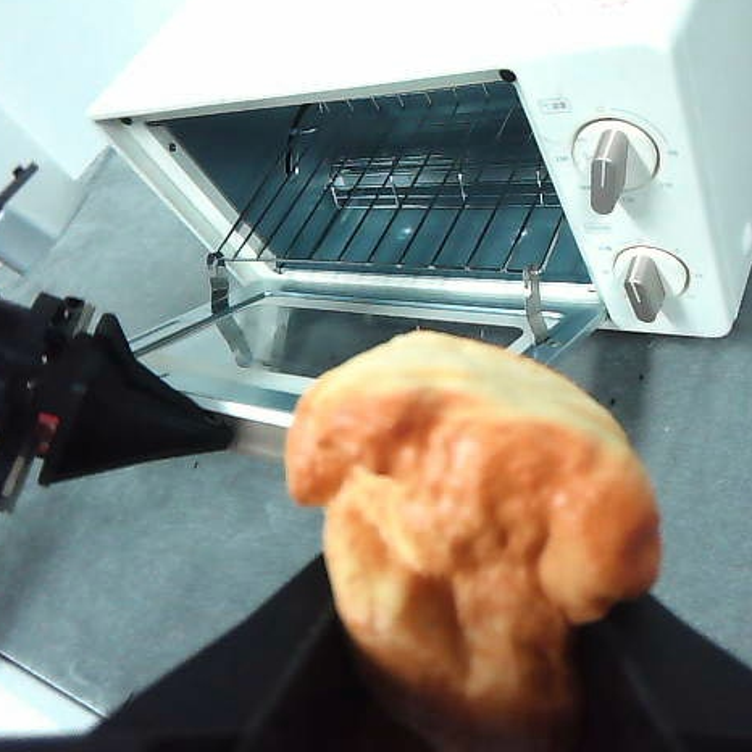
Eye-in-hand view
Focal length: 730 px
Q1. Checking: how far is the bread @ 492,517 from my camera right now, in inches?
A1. about 3in

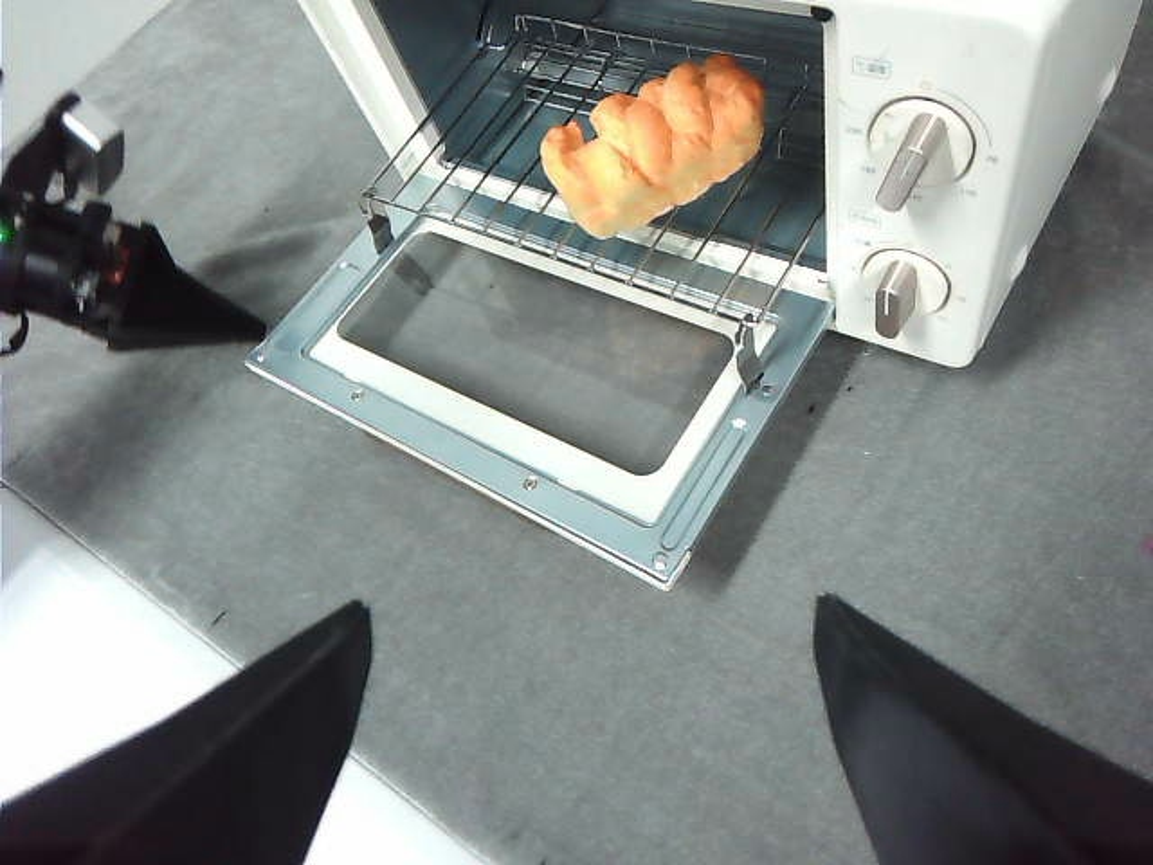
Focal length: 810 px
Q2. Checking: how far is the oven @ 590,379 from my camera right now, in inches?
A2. about 18in

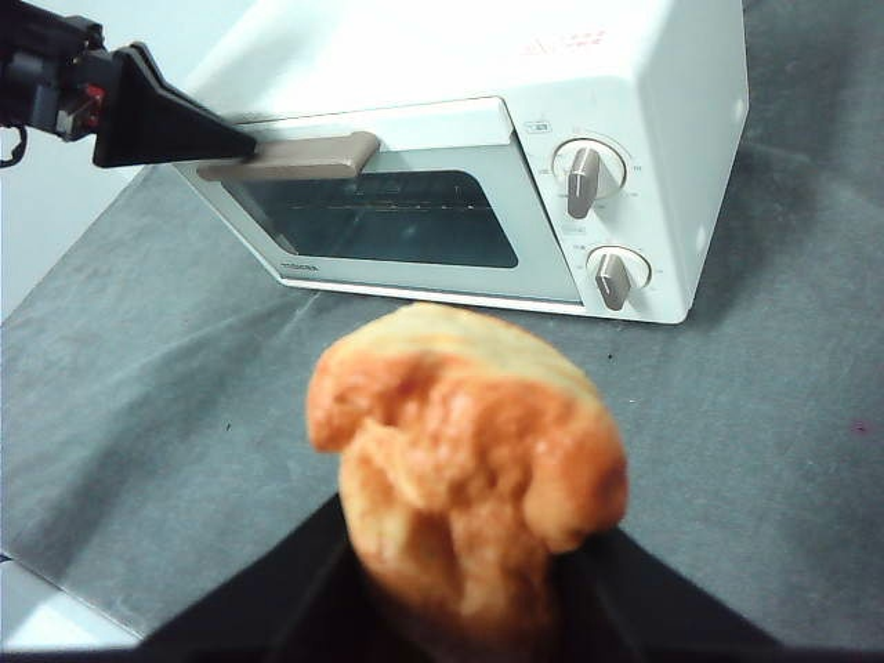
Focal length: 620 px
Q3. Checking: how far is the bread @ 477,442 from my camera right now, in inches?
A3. about 3in

